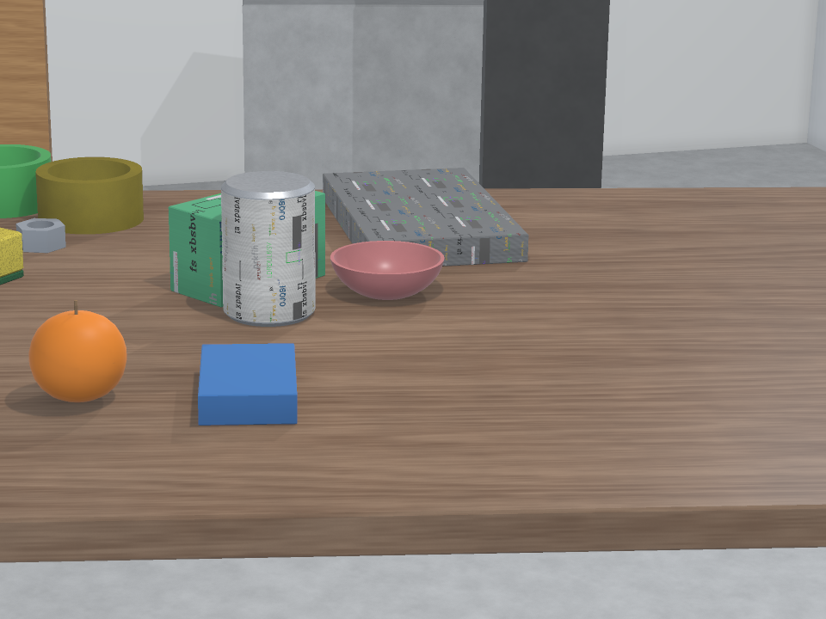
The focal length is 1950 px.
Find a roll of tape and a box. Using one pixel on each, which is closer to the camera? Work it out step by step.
Roll of tape: pixel (91, 194), depth ≈ 176.4 cm
Box: pixel (247, 384), depth ≈ 135.5 cm
Comparison: 135.5 < 176.4
Closer: box
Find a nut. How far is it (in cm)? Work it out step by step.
Position in the image: (42, 235)
Edges: (21, 235), (64, 235)
Size in the image = 64 - 21 = 43 px
Actual size ≈ 3.8 cm
Depth = focal length · actual size / size in the image = 1950 · 3.8 / 43 = 172.3 cm
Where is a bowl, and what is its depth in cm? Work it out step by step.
Position in the image: (386, 260)
Edges: (335, 270), (440, 270)
Size in the image = 440 - 335 = 105 px
Actual size ≈ 8.6 cm
Depth = focal length · actual size / size in the image = 1950 · 8.6 / 105 = 159.7 cm
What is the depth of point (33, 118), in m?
4.36
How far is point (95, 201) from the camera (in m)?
1.77
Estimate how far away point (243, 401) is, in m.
1.34
